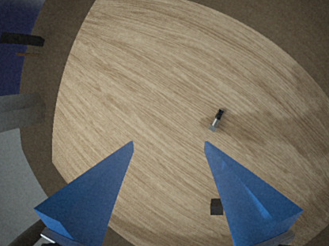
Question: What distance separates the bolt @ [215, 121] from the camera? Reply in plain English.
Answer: The z-distance from the camera to the bolt @ [215, 121] is 22.3 cm.

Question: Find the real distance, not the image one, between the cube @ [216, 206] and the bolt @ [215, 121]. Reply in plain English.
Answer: Straight-line distance, the cube @ [216, 206] to the bolt @ [215, 121]: 17.6 cm.

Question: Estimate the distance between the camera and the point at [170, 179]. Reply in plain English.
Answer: The scene depth at the point at [170, 179] is 29.2 cm.

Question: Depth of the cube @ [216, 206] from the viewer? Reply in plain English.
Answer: The cube @ [216, 206] has a depth from the camera of 23.4 cm.

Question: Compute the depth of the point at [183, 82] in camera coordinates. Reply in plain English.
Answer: The z-distance from the camera to the point at [183, 82] is 24.6 cm.

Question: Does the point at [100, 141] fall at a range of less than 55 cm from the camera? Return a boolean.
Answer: true

